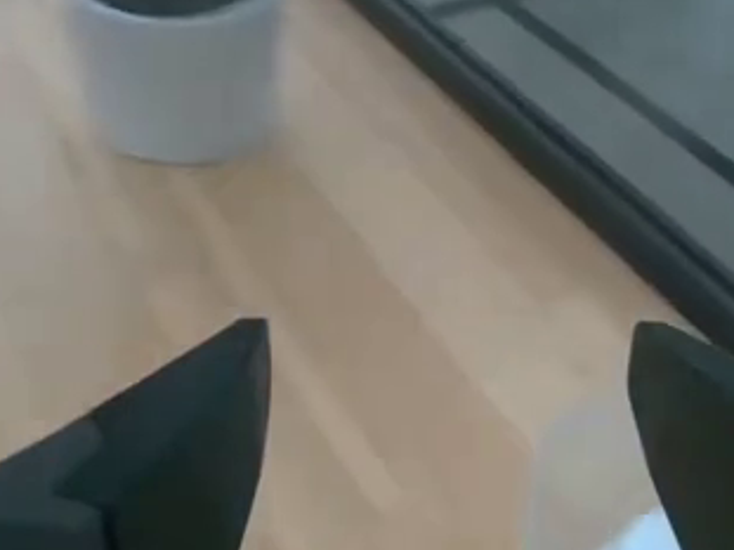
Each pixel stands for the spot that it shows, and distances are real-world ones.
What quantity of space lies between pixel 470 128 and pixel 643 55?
2.00 m

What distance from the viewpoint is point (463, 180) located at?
36.8cm

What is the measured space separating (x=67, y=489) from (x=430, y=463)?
0.22m

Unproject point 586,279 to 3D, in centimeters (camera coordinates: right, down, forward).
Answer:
(9.6, 0.2, 33.3)

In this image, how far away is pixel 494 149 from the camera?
38.5cm

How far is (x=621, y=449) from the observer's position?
0.28 m

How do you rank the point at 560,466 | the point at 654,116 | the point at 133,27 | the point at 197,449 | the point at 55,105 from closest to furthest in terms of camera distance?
the point at 197,449
the point at 560,466
the point at 133,27
the point at 55,105
the point at 654,116

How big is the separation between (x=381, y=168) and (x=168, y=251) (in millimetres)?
110

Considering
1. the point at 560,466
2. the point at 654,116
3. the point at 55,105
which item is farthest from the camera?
the point at 654,116

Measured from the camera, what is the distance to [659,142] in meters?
1.90

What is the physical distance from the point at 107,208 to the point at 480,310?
166 mm

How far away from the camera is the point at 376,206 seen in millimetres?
351

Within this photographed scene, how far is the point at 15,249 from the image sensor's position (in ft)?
1.03

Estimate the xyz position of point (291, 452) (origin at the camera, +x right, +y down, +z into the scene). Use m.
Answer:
(-0.026, 0.061, 0.267)

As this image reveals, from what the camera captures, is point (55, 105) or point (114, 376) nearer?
point (114, 376)

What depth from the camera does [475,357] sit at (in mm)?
299

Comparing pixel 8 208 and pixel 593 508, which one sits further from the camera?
pixel 8 208

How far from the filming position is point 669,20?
233.1 centimetres

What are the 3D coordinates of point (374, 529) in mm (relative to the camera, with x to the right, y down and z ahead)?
(3, 82, 251)

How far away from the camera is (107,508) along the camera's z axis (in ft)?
0.20

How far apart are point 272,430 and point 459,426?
0.219 ft

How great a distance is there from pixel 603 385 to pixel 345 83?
0.21 meters

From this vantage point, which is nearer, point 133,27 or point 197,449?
point 197,449
